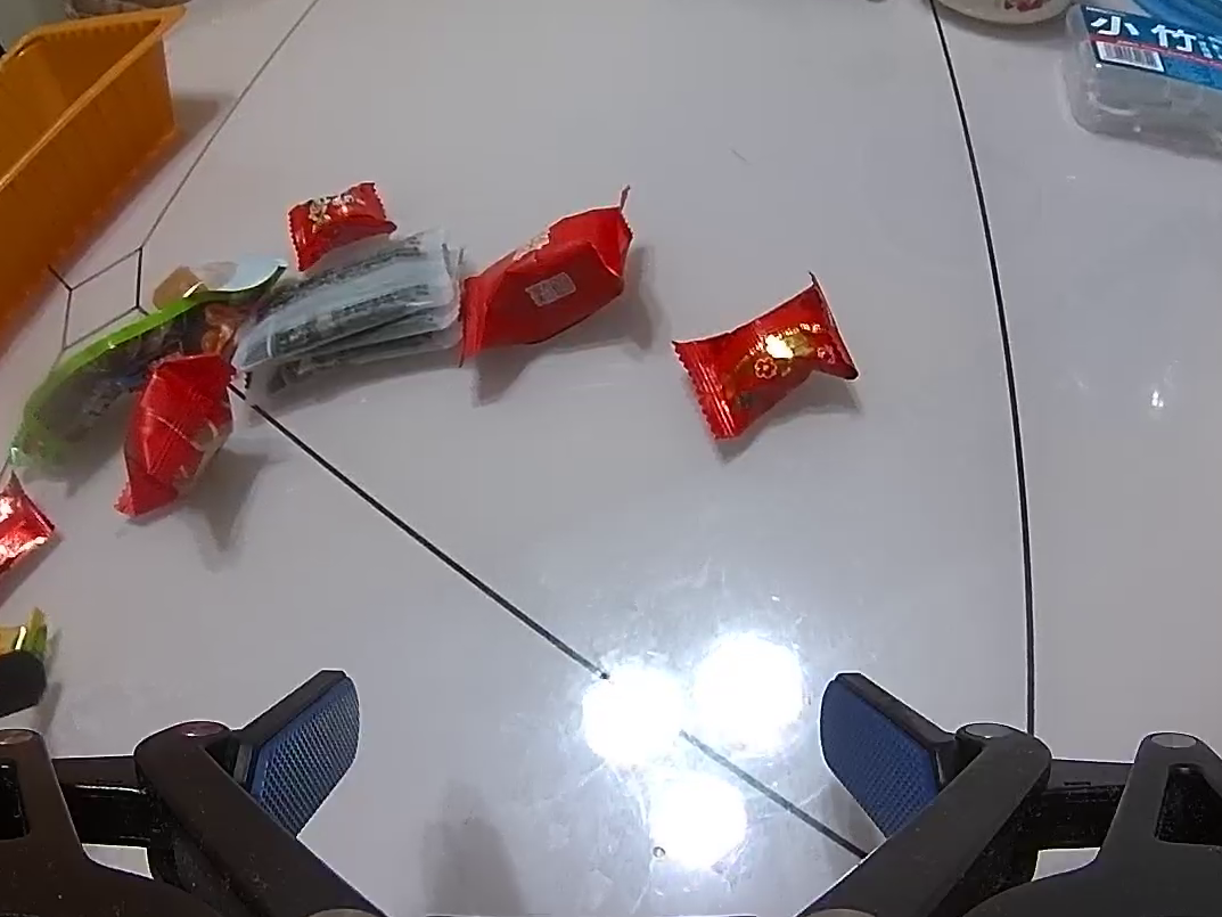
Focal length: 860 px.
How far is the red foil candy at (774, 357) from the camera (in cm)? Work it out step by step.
True span: about 4.4 cm
Endpoints: (695, 393), (838, 329)
Span in the image = sqrt((838 - 695)^2 + (393 - 329)^2) = 157 px
Depth = focal length * true span / span in the image = 860 * 4.4 / 157 = 24.1 cm
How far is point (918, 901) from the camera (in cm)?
6.0
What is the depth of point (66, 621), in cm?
25.9
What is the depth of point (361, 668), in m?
0.228
